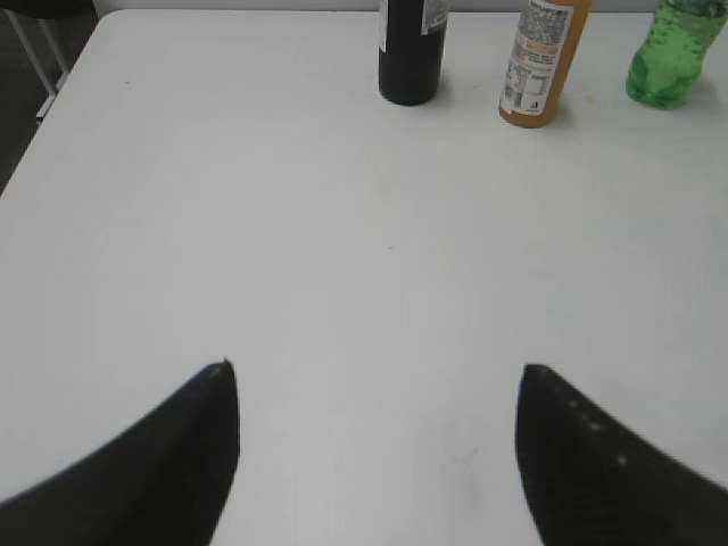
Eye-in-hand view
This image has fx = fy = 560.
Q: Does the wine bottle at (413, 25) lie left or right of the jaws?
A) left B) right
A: B)
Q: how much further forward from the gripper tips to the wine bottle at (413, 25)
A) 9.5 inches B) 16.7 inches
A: B)
